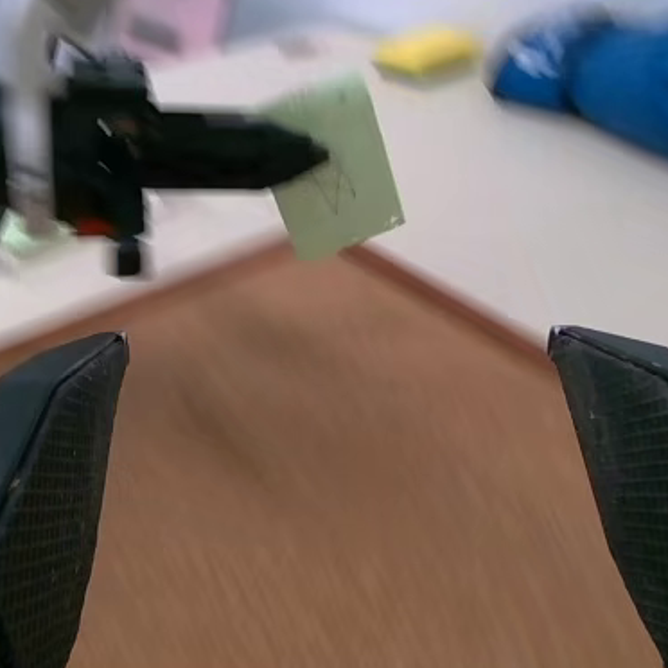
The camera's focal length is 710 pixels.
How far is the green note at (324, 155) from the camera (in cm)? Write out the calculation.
Actual size ≈ 6.6 cm
Edge pixels: (303, 89), (354, 244)
Apparent size = √((354 − 303)² + (244 − 89)²) = 163 px
Distance = focal length × actual size / apparent size = 710 × 6.6 / 163 = 28.7 cm
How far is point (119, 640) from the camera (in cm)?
23.1
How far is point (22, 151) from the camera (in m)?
0.233
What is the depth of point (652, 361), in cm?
8.0
